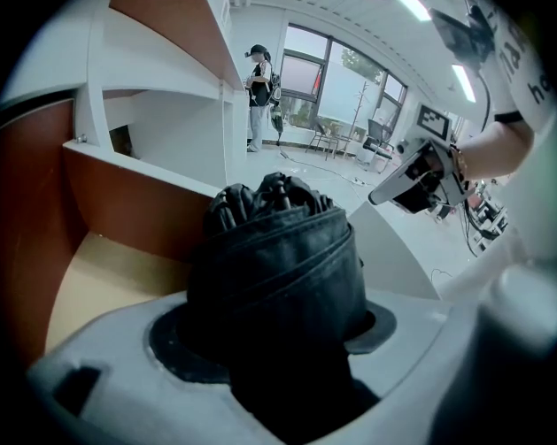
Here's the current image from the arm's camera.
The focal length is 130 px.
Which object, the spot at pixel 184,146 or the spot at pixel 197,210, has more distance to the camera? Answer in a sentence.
Between the spot at pixel 184,146 and the spot at pixel 197,210, the more distant from the lens is the spot at pixel 184,146.
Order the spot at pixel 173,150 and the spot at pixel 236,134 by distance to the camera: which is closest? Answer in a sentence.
Of the spot at pixel 173,150 and the spot at pixel 236,134, the one in front from the camera's view is the spot at pixel 173,150.
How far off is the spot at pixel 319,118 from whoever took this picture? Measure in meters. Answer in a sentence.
From the lens, the spot at pixel 319,118 is about 2.487 meters away.
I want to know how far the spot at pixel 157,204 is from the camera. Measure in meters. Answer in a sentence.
Looking through the camera, the spot at pixel 157,204 is about 0.079 meters away.
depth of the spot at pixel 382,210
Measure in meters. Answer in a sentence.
The distance from the camera to the spot at pixel 382,210 is 1.238 meters.
